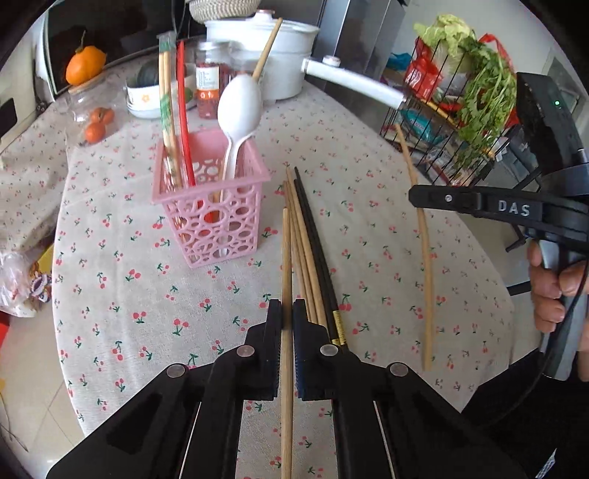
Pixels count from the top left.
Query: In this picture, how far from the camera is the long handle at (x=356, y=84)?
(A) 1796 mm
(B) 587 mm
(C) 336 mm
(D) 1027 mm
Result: C
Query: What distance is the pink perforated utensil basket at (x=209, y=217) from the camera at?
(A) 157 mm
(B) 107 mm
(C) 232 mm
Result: A
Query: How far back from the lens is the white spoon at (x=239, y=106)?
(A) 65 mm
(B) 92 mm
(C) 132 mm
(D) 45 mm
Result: C
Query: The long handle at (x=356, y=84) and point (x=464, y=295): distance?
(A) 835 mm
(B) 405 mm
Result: B
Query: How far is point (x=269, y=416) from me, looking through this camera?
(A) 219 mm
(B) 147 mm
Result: B
